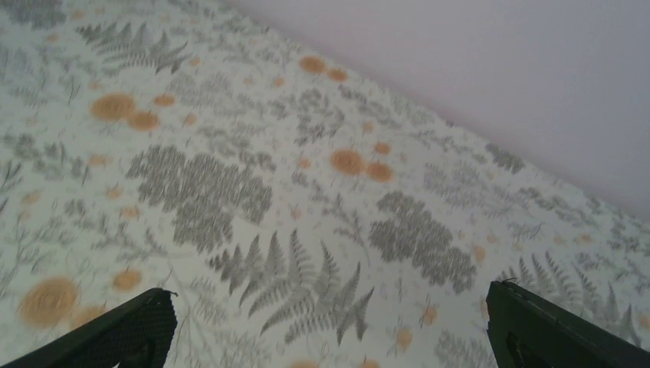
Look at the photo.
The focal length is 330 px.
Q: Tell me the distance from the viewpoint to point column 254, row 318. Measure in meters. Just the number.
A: 0.281
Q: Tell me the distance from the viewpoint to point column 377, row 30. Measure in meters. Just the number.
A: 0.439
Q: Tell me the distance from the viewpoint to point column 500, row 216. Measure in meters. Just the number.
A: 0.388
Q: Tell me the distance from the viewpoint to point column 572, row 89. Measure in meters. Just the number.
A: 0.367
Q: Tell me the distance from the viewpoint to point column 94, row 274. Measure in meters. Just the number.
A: 0.277
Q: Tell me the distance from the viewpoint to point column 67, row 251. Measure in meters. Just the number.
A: 0.284
